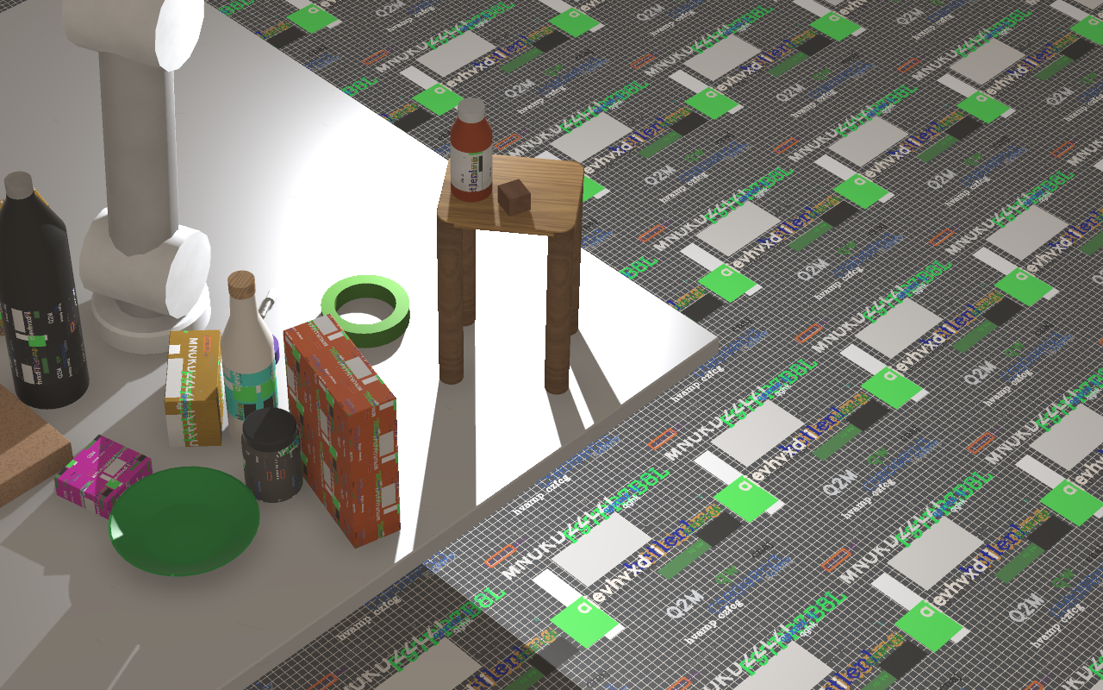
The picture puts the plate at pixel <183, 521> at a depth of 2.68 m.
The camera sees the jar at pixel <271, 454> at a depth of 2.65 m.
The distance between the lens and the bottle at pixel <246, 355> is 2.68 m.
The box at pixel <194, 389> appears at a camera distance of 2.73 m.
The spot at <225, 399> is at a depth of 2.83 m.
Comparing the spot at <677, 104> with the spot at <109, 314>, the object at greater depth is the spot at <677, 104>.
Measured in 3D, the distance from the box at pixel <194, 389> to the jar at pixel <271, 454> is 0.15 m.
